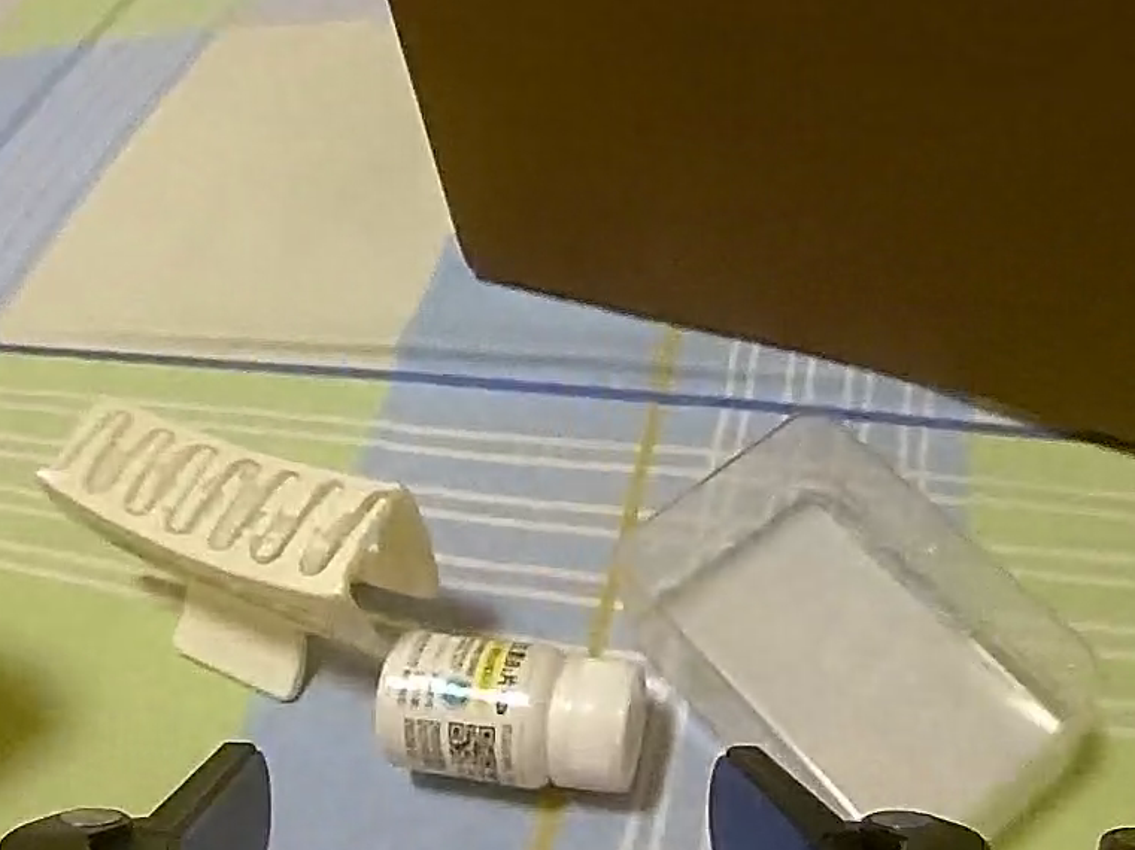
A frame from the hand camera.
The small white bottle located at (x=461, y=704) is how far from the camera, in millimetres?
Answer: Approximately 199 mm.
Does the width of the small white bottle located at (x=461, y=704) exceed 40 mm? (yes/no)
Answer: no
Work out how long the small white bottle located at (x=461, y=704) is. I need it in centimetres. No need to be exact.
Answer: That's around 5 cm.
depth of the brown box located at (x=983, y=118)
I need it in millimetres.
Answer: It's about 181 mm away.
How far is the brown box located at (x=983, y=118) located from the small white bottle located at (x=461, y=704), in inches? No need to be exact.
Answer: Straight line: 6 in.
